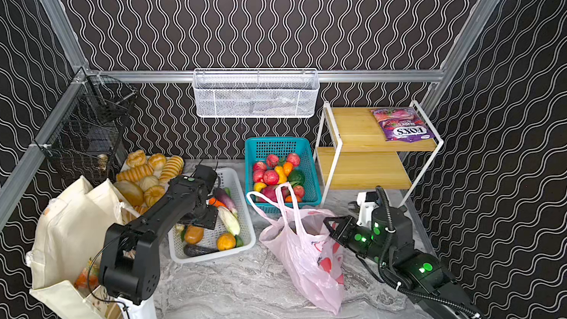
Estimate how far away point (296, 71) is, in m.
0.972
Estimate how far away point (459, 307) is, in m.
0.464
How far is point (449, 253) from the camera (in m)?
0.935
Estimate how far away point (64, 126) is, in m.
0.791
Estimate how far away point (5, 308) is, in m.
0.646
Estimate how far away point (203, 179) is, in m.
0.755
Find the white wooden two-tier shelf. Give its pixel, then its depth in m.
(358, 148), 0.805 m
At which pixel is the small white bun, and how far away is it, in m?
(146, 182), 1.091 m
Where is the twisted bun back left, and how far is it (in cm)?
(135, 158), 118.0 cm
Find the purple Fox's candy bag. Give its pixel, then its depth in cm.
(404, 123), 82.2 cm
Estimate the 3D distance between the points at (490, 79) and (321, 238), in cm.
64.6
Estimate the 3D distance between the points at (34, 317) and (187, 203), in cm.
50.9
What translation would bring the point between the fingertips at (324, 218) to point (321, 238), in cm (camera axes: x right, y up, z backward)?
-1.7, -4.4, 3.6
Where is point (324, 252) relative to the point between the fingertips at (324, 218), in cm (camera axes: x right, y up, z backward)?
1.2, -9.6, -4.4
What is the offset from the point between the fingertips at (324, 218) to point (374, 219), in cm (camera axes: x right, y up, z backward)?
4.2, 1.8, 19.3
